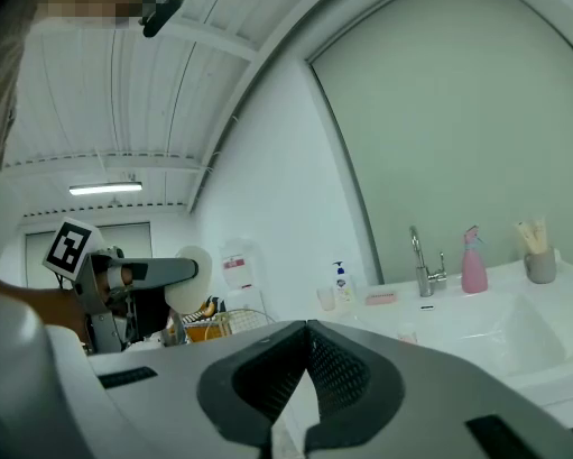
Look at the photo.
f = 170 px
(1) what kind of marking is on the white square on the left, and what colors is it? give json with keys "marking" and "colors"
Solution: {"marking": "square fiducial tag", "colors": ["black", "white"]}
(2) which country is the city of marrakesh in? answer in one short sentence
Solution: marrakesh is in morocco.
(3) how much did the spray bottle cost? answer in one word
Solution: unknown
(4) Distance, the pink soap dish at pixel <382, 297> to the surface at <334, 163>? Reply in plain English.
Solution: distance from the pink soap dish at pixel <382, 297> to the surface at <334, 163> is roughly 27.9 inches
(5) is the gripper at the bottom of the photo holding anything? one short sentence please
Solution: no, the gripper doesn't appear to be holding anything.
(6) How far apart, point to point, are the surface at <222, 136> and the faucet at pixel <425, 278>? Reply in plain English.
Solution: A straight line from the surface at <222, 136> to the faucet at pixel <425, 278> would be 111.4 inches long.
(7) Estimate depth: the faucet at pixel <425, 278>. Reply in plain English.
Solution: From the lens, the faucet at pixel <425, 278> is about 18.8 inches away.
